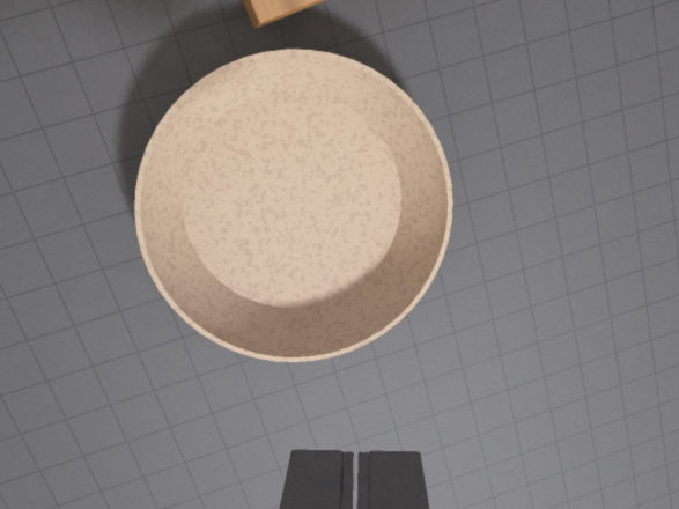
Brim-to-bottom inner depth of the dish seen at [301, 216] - 0.8 inches
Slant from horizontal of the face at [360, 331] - 65 deg
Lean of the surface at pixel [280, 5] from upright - 89 deg
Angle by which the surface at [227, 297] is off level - 55 deg
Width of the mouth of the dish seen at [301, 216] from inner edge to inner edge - 3.9 inches
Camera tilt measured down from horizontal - 72 deg
